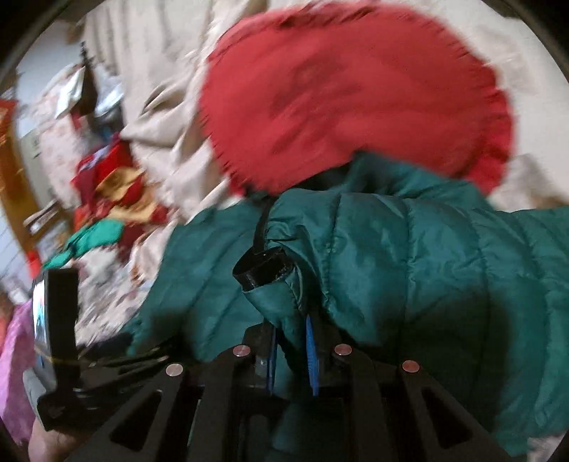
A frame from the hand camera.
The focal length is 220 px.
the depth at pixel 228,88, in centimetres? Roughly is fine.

Looks like 23 cm.

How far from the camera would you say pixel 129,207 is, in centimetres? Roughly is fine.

It's roughly 56 cm from the lens.

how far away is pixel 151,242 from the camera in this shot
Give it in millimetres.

It's roughly 377 mm from the lens.

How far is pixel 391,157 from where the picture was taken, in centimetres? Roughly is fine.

About 19 cm.

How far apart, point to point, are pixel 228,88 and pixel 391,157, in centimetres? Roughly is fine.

Roughly 23 cm in a straight line.

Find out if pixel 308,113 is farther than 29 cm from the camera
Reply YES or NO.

NO

